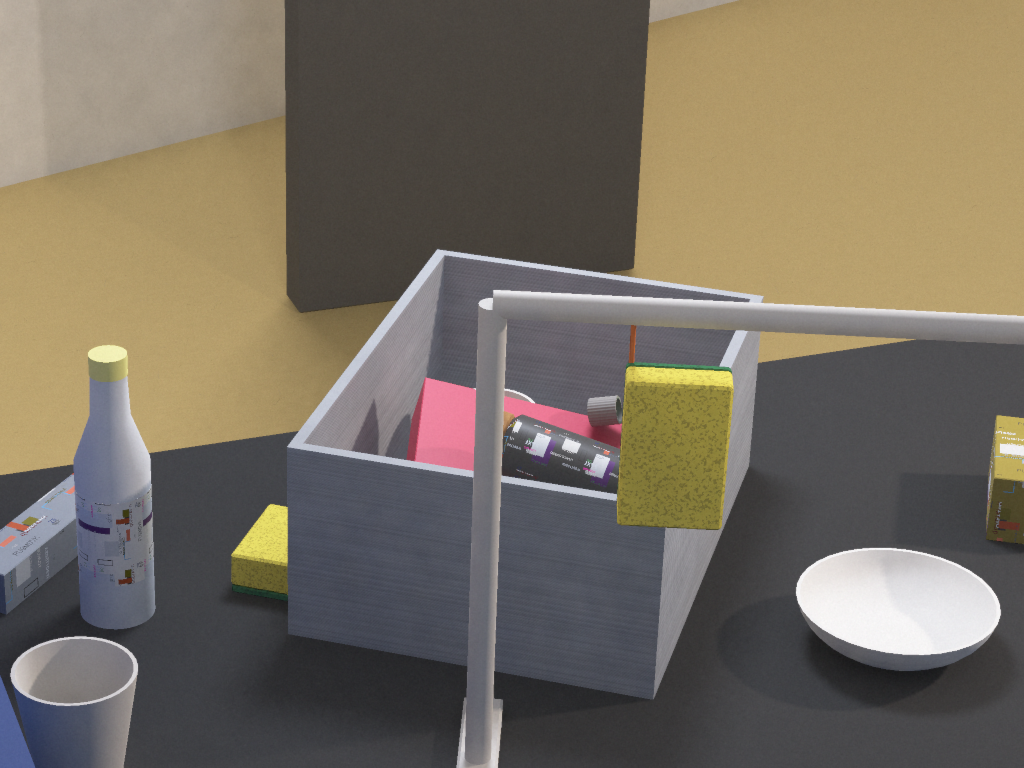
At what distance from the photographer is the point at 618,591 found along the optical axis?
1960 millimetres

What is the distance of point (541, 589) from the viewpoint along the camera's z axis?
6.490 ft

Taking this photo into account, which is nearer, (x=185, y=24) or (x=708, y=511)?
(x=708, y=511)

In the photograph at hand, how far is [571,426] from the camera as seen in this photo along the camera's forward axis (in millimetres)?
2163

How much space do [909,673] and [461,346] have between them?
54.8 cm

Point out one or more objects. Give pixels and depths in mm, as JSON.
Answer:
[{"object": "bottle", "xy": [113, 502], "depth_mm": 2006}, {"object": "sponge", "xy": [674, 445], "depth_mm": 1738}]

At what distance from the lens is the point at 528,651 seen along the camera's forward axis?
2006 mm

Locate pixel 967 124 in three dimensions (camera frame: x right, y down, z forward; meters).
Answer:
(0.927, -0.528, 5.236)

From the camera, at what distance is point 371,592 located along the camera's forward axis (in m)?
2.02

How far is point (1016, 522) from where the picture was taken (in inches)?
87.42

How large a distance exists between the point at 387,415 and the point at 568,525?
0.32m

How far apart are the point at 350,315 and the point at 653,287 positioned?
2.09m

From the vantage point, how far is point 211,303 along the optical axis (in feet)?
14.27

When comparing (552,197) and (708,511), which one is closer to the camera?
(708,511)

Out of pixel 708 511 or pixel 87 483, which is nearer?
pixel 708 511

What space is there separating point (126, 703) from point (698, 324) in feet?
1.63

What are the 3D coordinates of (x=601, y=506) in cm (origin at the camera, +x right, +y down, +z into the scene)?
(6.7, 9.2, 193.2)

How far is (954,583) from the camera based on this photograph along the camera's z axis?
6.933ft
